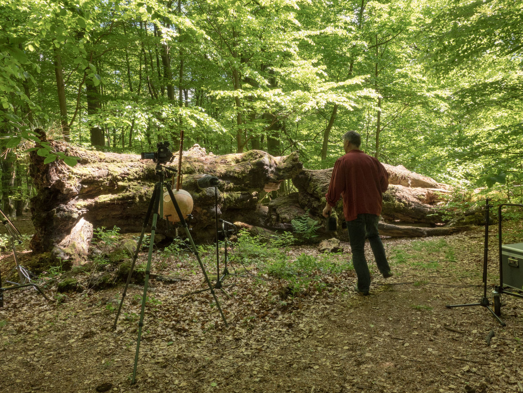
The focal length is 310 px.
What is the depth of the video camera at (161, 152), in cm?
318.9
